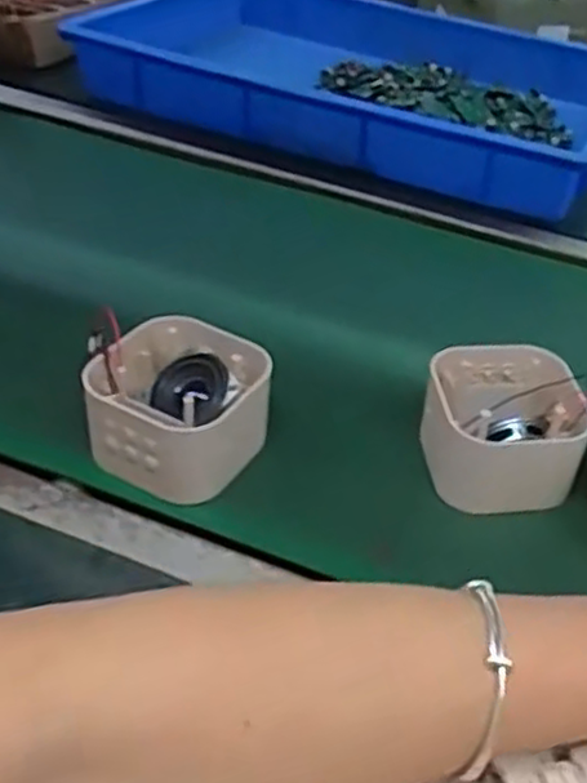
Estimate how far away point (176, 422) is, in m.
0.481
